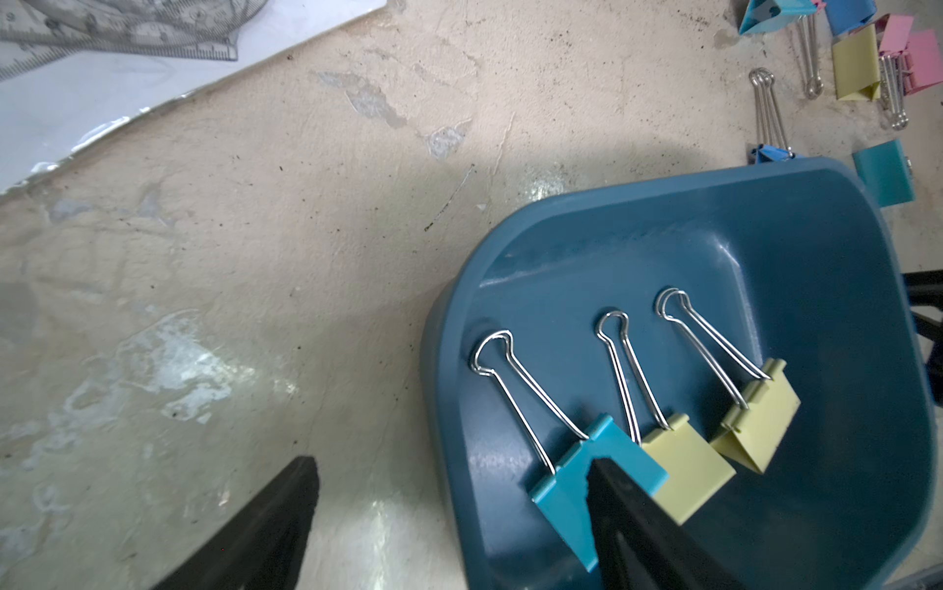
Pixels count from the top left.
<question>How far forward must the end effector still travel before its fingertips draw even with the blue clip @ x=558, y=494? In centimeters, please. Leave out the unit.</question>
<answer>2.7</answer>
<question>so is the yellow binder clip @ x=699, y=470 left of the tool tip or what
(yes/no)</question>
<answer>no</answer>
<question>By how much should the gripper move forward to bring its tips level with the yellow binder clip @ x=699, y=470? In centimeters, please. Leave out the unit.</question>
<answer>4.6</answer>
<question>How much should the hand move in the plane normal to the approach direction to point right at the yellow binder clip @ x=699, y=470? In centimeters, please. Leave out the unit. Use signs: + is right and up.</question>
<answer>[11.9, -6.2]</answer>
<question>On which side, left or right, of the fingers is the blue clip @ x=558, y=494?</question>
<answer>right</answer>
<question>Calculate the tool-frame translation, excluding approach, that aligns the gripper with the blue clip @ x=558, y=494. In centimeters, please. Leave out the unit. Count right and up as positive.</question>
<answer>[4.2, -5.2]</answer>
